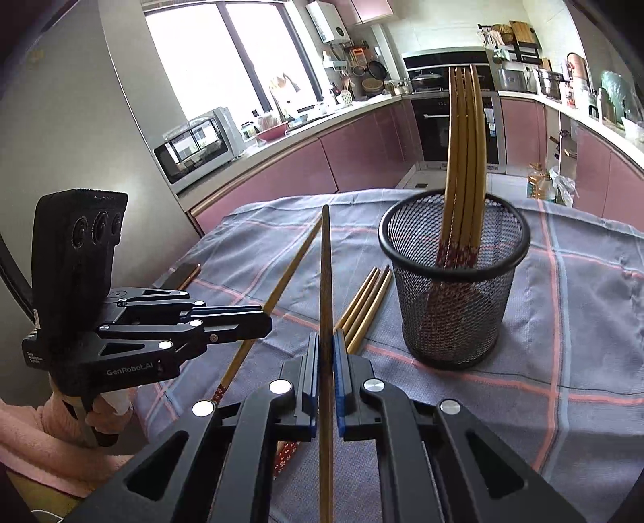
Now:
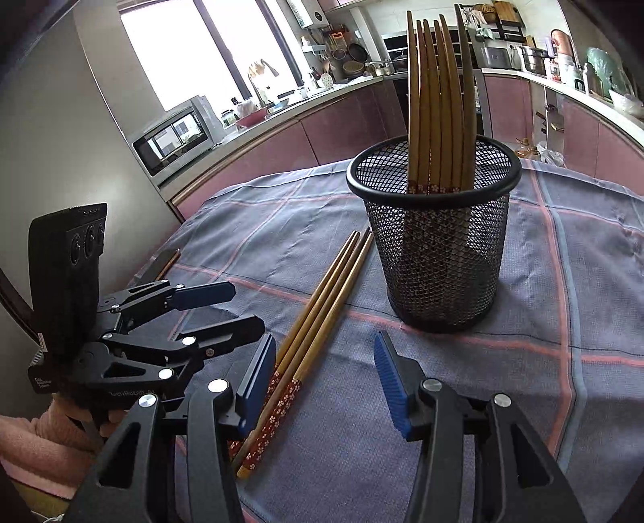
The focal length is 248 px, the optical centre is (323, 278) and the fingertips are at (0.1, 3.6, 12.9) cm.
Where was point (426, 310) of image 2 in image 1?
[436, 352]
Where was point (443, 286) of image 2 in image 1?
[453, 332]
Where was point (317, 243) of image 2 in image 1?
[339, 275]
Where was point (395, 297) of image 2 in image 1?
[410, 337]
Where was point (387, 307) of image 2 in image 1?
[402, 343]
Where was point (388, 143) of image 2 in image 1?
[414, 198]
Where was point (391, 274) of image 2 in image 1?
[408, 315]
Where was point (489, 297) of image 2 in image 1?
[491, 340]
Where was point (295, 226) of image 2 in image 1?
[317, 256]
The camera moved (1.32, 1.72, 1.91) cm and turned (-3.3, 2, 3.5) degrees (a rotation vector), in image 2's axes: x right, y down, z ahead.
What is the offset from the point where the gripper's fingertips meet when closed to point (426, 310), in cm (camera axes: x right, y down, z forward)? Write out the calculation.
In image 1: (436, 352)
Lens distortion: too large to triangulate
Depth by eye: about 13.6 cm
Right of the camera: about 6.0 cm
Down from the camera: about 1.9 cm
Offset = (right, down, depth) - fingertips = (6.0, 1.9, 13.6) - (0.1, 3.6, 12.9) = (5.9, -1.7, 0.7) cm
Is that point where the fingertips would close? no
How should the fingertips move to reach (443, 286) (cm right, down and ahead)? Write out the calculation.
In image 1: (453, 332)
Lens distortion: too large to triangulate
Depth by eye: about 11.7 cm
Right of the camera: about 6.2 cm
Down from the camera: about 0.4 cm
Offset = (right, down, depth) - fingertips = (6.2, 0.4, 11.7) - (0.1, 3.6, 12.9) = (6.1, -3.2, -1.2) cm
Is that point where the fingertips would close? no
